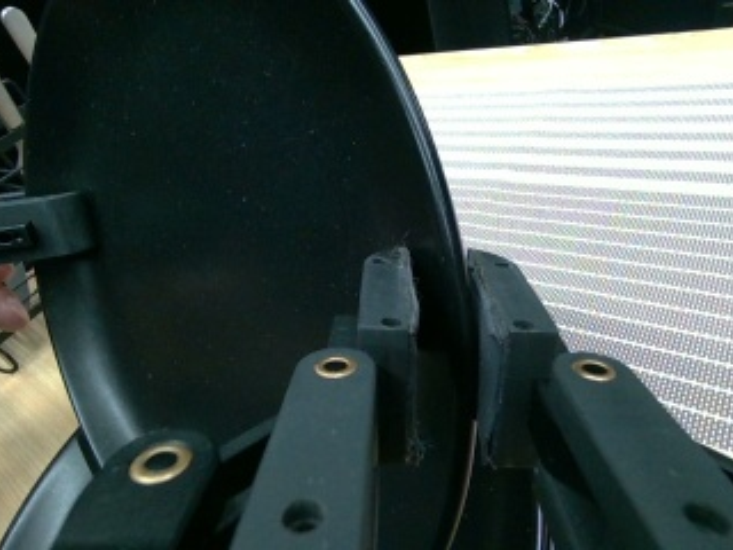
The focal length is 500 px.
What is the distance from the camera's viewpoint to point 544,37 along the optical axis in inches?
64.40

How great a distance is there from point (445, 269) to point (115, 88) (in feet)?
0.504

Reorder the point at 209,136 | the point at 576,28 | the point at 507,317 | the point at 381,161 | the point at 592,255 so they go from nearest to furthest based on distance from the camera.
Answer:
the point at 507,317 < the point at 381,161 < the point at 209,136 < the point at 592,255 < the point at 576,28

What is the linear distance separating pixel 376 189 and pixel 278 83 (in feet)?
0.145

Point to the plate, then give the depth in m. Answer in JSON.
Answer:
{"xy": [221, 216], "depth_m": 0.174}

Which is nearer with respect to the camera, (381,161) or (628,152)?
(381,161)

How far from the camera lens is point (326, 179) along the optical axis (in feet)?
0.448

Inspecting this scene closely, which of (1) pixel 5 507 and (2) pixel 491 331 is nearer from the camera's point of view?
(2) pixel 491 331

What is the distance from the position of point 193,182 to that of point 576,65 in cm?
38.8

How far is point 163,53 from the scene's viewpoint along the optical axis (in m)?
0.168

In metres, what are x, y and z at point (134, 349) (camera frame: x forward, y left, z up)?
(0.214, 0.097, -0.031)

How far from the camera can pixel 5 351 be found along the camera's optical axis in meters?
0.385

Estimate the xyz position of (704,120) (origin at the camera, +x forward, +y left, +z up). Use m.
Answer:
(0.312, -0.222, 0.102)

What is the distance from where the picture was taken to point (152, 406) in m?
0.210

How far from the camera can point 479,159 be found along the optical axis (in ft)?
1.209

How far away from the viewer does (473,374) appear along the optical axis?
90 millimetres

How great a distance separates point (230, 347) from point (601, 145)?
28.0 cm

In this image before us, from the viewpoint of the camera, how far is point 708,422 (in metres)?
0.177
